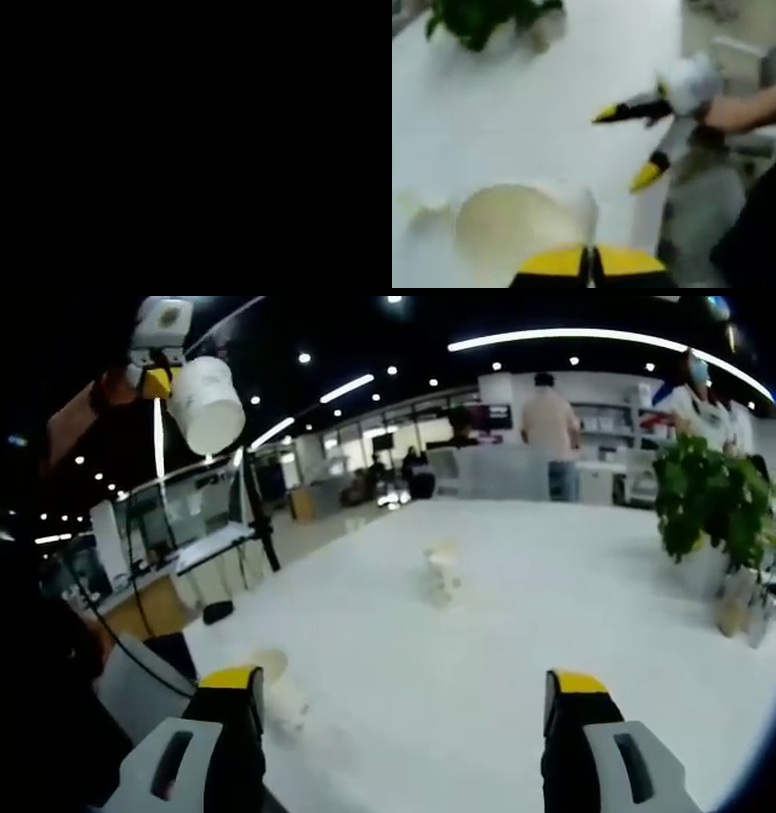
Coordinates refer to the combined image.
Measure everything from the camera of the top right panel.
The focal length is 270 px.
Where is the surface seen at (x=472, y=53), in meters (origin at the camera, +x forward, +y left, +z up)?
(0.835, 0.379, 0.302)

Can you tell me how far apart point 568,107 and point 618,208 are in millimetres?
288

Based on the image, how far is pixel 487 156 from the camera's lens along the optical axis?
23.58 inches

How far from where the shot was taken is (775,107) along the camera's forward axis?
1.154 feet

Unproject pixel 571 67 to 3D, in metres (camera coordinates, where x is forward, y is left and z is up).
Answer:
(0.770, 0.037, 0.220)

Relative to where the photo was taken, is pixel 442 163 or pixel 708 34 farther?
pixel 708 34

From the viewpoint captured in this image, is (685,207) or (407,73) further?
(407,73)

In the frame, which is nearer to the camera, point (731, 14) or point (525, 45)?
point (525, 45)

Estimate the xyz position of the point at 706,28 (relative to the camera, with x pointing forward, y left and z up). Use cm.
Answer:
(235.9, -121.9, 112.9)

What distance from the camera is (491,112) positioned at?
2.216 feet

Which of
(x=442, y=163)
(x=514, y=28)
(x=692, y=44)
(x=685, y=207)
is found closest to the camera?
(x=685, y=207)

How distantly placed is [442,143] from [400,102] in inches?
10.82

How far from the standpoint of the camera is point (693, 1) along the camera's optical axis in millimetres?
2702

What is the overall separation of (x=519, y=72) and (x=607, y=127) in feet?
1.049

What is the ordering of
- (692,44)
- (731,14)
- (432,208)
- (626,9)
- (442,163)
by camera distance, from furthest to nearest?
(731,14) → (692,44) → (626,9) → (442,163) → (432,208)

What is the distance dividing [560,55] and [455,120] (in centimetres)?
36.8

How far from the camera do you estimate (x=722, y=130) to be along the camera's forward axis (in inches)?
14.91

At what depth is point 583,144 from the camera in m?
0.613

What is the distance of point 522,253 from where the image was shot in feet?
0.385

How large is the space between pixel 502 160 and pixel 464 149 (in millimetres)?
107

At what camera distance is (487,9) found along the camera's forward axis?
0.625m

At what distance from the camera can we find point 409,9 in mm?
1542

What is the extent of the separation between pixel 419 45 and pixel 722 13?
290.7 cm
